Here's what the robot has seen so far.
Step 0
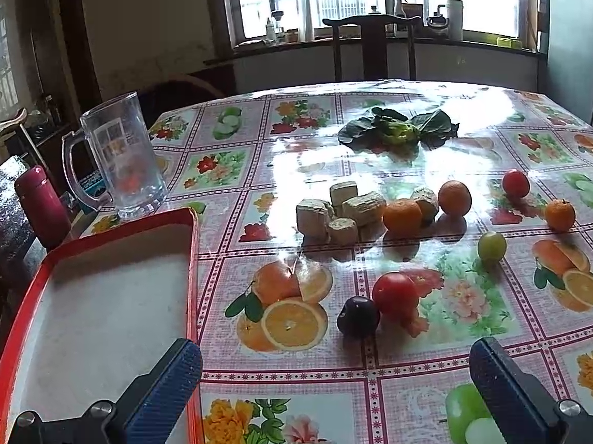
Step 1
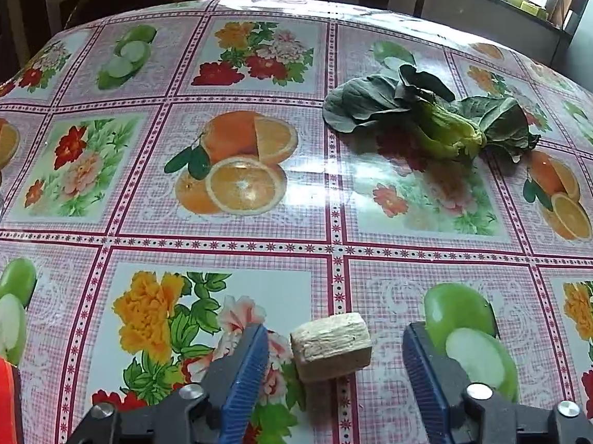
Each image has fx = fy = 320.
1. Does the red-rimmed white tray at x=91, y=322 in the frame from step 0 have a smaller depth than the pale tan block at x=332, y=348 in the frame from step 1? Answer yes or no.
No
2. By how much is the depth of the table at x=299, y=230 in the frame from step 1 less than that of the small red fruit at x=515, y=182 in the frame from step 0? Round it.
6 inches
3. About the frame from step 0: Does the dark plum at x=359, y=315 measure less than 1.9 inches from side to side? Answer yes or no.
Yes
